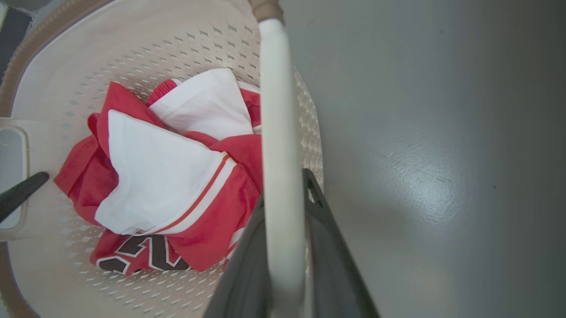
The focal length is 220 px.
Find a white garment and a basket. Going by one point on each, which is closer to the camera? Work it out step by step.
White garment: at (201, 107), depth ≈ 18.6 cm
Basket: at (140, 42), depth ≈ 16.3 cm
Depths: 16.3 < 18.6
Closer to the camera: basket
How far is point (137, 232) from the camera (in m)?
0.203
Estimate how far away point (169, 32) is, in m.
0.154
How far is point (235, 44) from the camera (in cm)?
16.1
